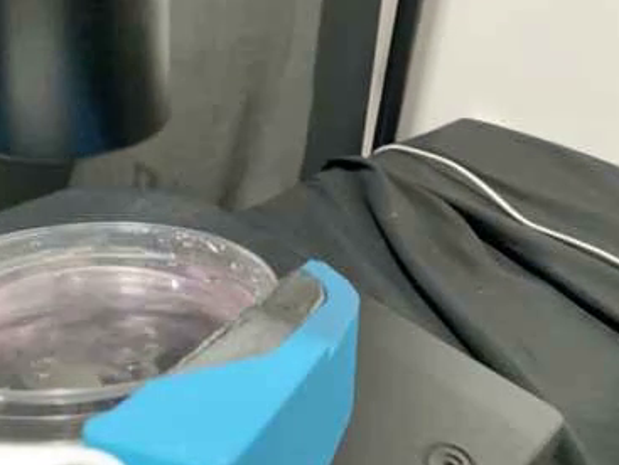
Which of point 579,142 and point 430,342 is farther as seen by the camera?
point 579,142

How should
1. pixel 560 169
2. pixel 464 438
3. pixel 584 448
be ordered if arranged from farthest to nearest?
pixel 560 169
pixel 584 448
pixel 464 438

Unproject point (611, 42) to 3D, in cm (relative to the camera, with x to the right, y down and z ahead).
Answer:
(27.2, -17.1, 68.6)

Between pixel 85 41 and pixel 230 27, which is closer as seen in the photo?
pixel 85 41

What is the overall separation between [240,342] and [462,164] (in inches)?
24.23

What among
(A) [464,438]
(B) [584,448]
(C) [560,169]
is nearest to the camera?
(A) [464,438]

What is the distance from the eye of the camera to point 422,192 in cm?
62.9

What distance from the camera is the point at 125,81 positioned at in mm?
126

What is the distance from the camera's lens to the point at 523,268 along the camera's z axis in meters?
0.577

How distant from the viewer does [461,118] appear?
795mm

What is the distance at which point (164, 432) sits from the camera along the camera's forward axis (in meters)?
0.075

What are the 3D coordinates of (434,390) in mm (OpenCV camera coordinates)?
(33, 42, 204)

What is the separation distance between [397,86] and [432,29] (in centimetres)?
7.0

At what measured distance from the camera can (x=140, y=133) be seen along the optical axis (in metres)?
0.133

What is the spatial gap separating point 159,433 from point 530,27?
0.724 m

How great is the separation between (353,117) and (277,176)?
0.362ft

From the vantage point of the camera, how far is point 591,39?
2.281ft

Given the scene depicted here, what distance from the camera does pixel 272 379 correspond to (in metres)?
0.086

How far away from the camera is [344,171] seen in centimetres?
66.1

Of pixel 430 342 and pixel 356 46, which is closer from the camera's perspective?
pixel 430 342

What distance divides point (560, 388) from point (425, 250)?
146 mm

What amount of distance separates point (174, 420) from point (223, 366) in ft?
0.042

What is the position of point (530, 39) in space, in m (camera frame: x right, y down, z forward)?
(0.213, -0.186, 0.731)
